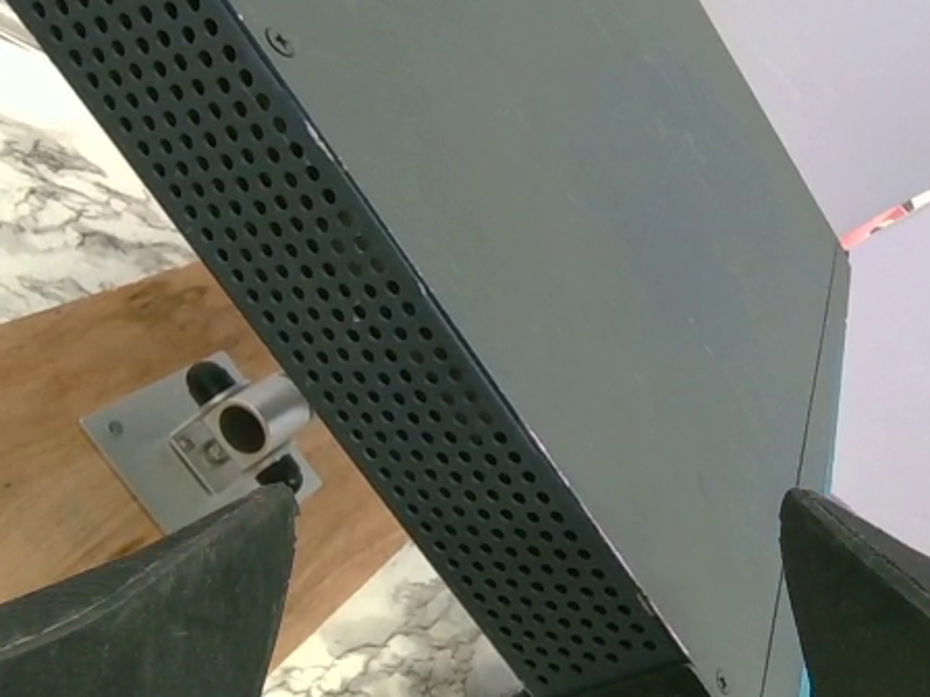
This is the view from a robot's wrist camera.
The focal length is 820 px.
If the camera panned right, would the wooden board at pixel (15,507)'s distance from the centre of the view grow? yes
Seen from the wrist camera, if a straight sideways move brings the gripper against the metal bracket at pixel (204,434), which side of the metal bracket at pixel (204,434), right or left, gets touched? right
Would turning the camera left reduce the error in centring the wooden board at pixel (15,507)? yes
